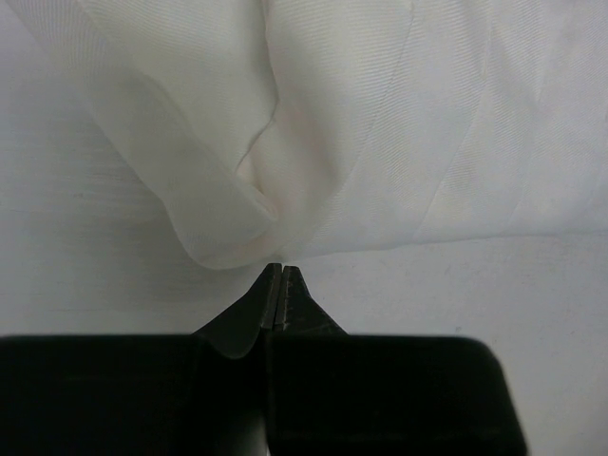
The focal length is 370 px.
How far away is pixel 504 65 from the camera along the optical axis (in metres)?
0.14

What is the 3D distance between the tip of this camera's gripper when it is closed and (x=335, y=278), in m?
0.05

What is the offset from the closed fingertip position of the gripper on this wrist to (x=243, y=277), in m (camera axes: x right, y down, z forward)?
(-0.020, 0.006, 0.031)

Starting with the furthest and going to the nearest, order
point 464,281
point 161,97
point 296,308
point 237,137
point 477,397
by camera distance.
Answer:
point 464,281 > point 237,137 > point 161,97 > point 296,308 > point 477,397

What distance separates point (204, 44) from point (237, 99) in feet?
0.07

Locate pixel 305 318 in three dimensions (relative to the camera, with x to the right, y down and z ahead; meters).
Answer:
(0.002, 0.021, 0.090)

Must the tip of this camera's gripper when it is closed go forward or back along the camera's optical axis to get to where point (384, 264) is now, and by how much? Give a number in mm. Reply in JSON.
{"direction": "forward", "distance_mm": 50}

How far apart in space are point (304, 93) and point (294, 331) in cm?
7.5

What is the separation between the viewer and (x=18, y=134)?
0.13 m

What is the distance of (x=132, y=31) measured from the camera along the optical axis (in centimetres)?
11.2

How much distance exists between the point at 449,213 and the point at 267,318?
0.10 metres

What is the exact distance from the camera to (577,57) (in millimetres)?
147

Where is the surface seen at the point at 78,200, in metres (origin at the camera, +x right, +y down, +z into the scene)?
(-0.085, -0.012, 0.144)

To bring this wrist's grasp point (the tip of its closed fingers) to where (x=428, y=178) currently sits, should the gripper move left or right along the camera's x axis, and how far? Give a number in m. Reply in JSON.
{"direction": "right", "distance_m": 0.056}

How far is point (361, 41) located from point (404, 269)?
12.9cm

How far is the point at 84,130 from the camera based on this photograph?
0.437 feet

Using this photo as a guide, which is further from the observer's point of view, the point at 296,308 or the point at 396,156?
the point at 396,156

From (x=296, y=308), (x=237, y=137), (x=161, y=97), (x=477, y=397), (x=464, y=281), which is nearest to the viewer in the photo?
(x=477, y=397)

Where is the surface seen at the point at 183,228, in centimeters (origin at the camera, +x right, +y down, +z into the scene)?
(-4.3, -0.1, 14.1)

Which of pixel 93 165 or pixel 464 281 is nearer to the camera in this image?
pixel 93 165

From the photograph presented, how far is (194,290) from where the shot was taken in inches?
6.94

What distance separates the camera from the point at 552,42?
14.2cm

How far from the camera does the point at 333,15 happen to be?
10.5cm

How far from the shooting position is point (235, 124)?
0.14 m

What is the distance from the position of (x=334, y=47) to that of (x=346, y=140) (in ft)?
0.09

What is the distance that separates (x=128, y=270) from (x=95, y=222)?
0.03 m
